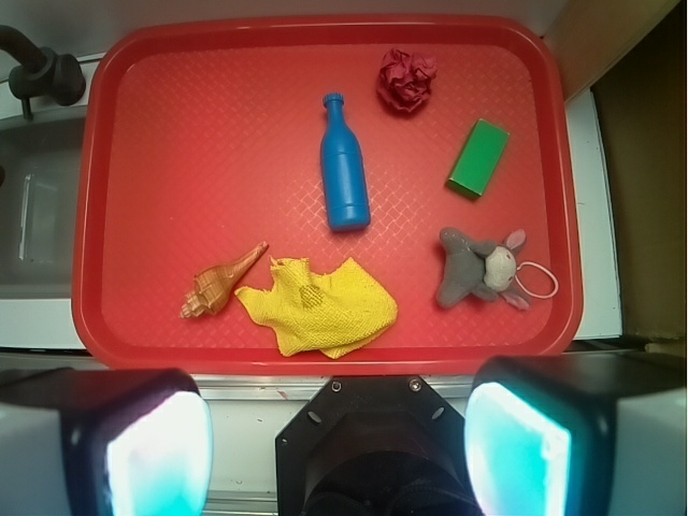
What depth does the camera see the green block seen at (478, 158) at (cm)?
28.5
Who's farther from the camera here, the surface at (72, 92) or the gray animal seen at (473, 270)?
surface at (72, 92)
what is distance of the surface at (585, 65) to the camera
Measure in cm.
26.6
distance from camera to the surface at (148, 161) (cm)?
31.0
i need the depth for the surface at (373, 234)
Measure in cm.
29.5
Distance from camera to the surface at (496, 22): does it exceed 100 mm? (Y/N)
Y
